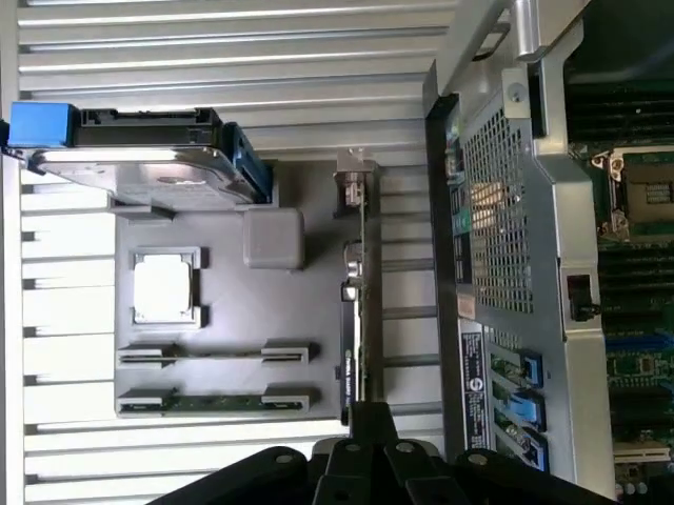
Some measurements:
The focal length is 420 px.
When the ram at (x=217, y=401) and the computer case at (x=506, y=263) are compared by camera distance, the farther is the ram.
